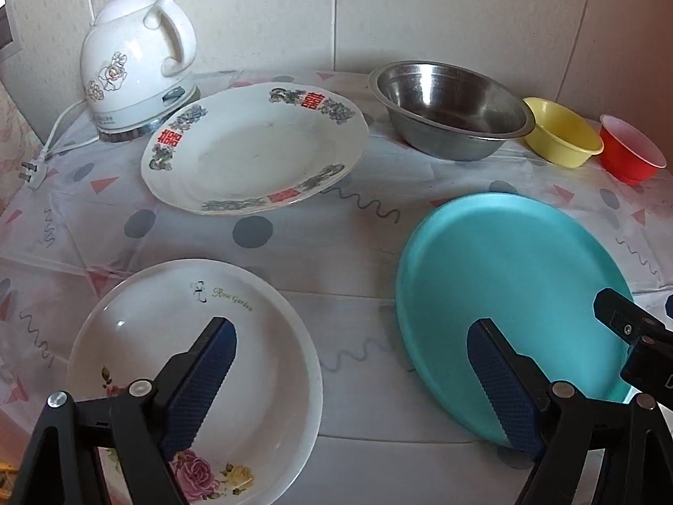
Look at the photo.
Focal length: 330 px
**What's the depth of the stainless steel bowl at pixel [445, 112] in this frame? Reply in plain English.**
Around 35.5 cm.

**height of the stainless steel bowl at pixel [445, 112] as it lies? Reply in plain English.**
I'd say 5.0 cm.

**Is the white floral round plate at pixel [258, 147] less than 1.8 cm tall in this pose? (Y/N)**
N

